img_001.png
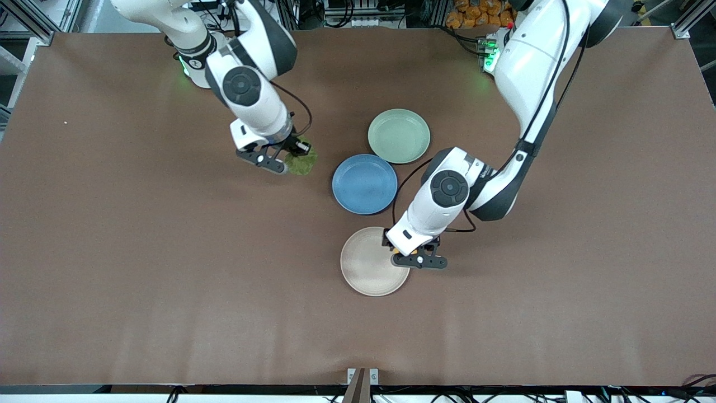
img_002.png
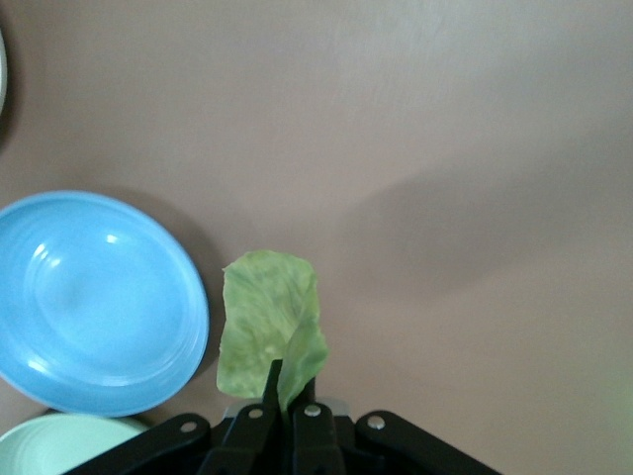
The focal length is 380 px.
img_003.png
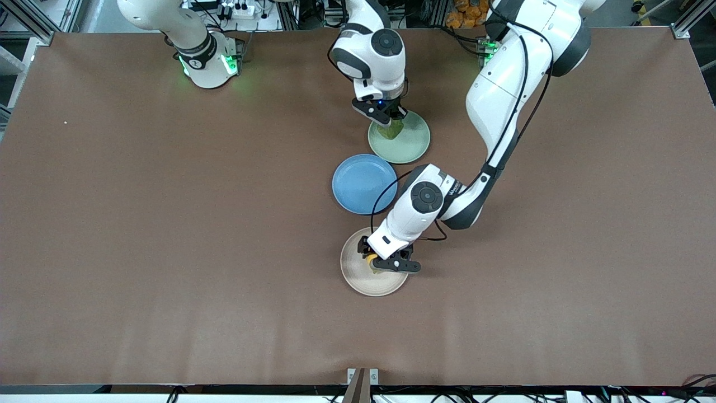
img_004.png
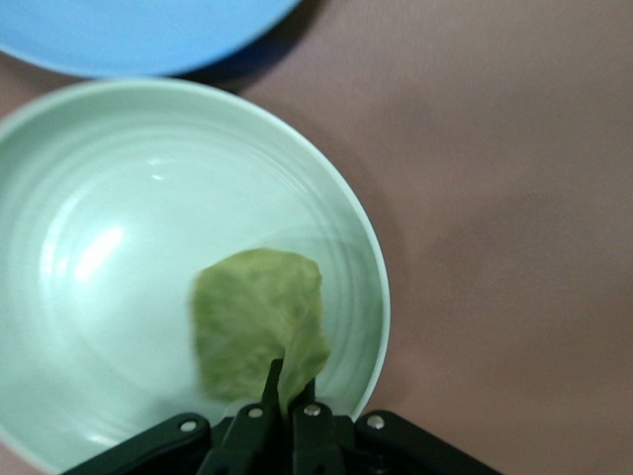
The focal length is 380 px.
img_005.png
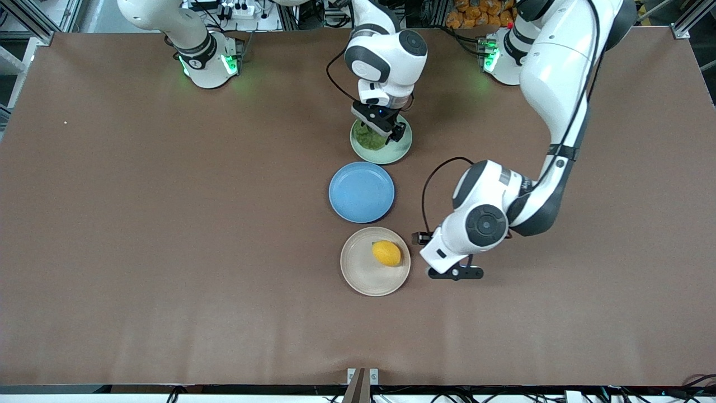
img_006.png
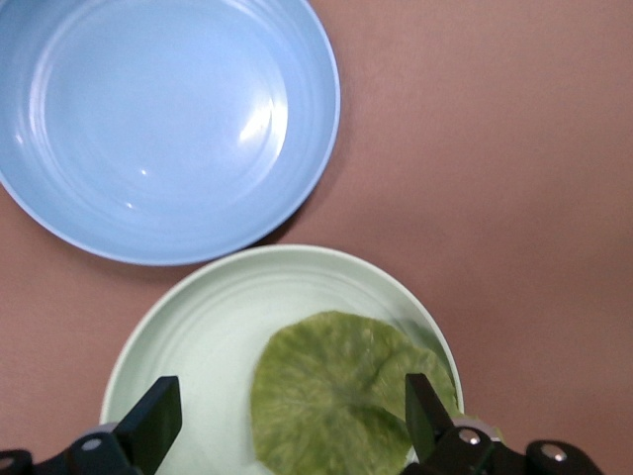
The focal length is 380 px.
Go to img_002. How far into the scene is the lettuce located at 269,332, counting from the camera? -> The depth at the lettuce located at 269,332 is 14.8 centimeters.
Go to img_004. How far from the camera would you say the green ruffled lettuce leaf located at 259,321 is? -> The distance from the camera to the green ruffled lettuce leaf located at 259,321 comes out to 16.1 centimeters.
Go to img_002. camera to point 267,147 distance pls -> Point 267,147 sits 29.6 centimeters from the camera.
